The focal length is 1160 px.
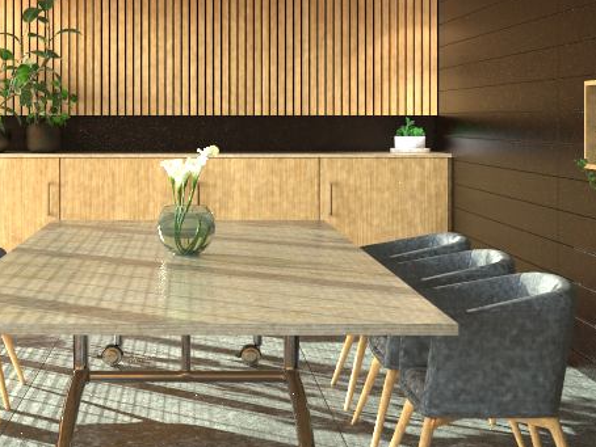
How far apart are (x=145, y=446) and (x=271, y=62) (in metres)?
6.39

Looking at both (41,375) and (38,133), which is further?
(38,133)

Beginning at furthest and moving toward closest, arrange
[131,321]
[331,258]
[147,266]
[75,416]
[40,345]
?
[40,345] → [331,258] → [147,266] → [75,416] → [131,321]

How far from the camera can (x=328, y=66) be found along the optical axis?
38.1 feet

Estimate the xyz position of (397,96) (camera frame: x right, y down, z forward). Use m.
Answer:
(1.00, -1.30, 11.90)

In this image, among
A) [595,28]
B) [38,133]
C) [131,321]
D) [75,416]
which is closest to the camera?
[131,321]

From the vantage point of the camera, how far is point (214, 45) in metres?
11.5

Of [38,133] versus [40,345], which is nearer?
[40,345]

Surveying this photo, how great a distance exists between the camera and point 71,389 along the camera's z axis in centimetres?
445

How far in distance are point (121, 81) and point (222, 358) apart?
4408mm

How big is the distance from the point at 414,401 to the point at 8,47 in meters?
7.58

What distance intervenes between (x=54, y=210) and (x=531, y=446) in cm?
612

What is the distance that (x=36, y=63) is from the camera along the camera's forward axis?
1089 centimetres

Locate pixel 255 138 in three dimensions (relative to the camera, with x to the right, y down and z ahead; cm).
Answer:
(-43, -87, 1181)

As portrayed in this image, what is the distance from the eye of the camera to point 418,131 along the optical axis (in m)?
11.6

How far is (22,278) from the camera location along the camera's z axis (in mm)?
4904

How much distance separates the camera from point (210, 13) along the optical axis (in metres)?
11.5

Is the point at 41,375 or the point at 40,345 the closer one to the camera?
the point at 41,375

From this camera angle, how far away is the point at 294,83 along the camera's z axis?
38.0ft

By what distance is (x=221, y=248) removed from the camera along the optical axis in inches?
241

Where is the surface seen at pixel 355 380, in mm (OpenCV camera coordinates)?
(308, 866, 6620)

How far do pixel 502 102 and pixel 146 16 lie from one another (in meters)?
3.87

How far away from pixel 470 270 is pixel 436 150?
629 cm
